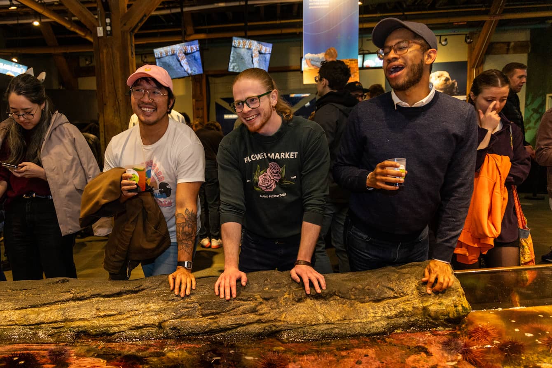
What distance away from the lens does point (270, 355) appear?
1753mm

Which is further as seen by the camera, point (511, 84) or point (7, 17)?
point (7, 17)

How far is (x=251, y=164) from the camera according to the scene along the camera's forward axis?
7.00 ft

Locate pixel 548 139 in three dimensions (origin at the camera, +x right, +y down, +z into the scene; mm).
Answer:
(2045, -332, 2875)

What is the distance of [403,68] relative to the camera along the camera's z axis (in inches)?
75.3

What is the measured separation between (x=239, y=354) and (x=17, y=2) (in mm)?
10926

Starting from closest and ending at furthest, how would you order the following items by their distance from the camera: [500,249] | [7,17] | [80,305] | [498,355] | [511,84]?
1. [498,355]
2. [80,305]
3. [500,249]
4. [511,84]
5. [7,17]

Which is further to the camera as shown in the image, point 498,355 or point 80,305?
point 80,305

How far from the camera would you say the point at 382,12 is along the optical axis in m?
9.96

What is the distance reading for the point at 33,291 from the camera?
2121mm

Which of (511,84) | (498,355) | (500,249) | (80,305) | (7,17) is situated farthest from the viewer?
(7,17)

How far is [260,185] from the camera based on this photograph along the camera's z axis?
2127mm

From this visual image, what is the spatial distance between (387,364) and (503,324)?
2.45 ft

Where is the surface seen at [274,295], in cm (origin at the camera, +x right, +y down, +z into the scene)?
(-1, 59, 202)

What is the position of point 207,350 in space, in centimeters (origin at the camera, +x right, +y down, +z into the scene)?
(-33, 80, 183)

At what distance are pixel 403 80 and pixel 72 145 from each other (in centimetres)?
230

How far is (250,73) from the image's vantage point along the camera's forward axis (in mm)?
2029

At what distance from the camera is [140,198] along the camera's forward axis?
7.41 feet

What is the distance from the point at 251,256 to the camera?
2.32 meters

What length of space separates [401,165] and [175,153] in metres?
1.27

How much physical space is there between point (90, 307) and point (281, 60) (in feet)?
34.5

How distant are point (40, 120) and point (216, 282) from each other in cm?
178

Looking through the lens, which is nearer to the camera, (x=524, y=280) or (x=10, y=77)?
(x=524, y=280)
